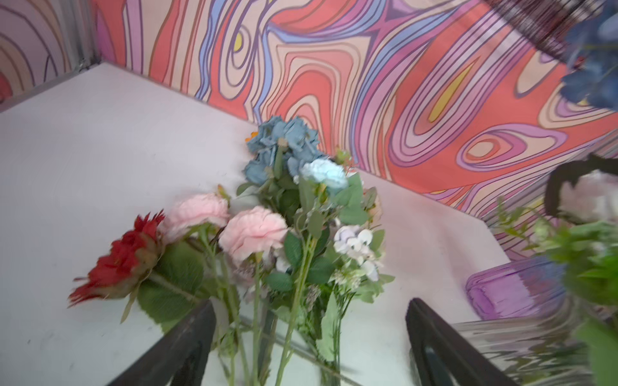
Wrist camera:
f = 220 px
Determine which of the aqua rose and the red flower is closer to the gripper's fingertips and name it.
A. the red flower
B. the aqua rose
Answer: A. the red flower
Is the red flower located up or down from the dusty-blue hydrangea, as seen in the picture?
A. up
B. down
Answer: B. down
relative to the dusty-blue hydrangea, is the red flower left or right in the picture?
A. right
B. left
Answer: B. left
Looking at the red flower, would the dusty-blue hydrangea have to come closer to the camera or go farther from it to end up there?
A. closer
B. farther
Answer: A. closer
